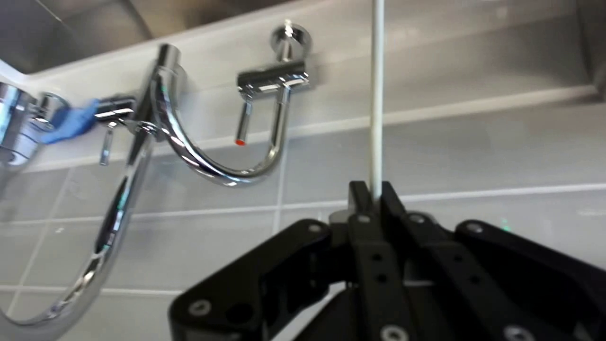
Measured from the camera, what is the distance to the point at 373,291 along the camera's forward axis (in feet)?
0.275

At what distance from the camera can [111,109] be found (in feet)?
1.667

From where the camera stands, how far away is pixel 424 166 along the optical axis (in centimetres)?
37.9

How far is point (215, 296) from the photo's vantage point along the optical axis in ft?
0.291

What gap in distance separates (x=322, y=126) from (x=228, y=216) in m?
0.167

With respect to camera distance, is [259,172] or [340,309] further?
[259,172]

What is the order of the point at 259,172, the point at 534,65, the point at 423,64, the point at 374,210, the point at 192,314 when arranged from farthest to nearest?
the point at 423,64 > the point at 534,65 > the point at 259,172 > the point at 374,210 > the point at 192,314

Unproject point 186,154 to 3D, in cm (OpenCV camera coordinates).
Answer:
(-9.9, -1.5, 29.0)

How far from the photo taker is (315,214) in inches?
15.97

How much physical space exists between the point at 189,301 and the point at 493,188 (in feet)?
1.103

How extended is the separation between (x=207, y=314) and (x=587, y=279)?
4.00 inches

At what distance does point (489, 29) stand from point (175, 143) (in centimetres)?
38.2

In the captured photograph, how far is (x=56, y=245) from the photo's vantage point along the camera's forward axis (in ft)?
1.777

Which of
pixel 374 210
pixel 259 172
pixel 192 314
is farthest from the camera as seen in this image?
pixel 259 172

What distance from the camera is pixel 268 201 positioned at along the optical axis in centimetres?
43.6

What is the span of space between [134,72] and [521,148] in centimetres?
53.0

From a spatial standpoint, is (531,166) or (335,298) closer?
(335,298)

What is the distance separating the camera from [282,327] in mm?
110

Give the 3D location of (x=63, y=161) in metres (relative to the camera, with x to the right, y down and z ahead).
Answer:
(-0.438, -0.019, 0.628)

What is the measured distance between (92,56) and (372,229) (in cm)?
57.9

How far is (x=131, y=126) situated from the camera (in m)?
0.470

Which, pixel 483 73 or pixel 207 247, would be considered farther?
pixel 207 247

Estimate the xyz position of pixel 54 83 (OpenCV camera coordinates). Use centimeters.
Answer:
(-41.6, -14.6, 57.7)
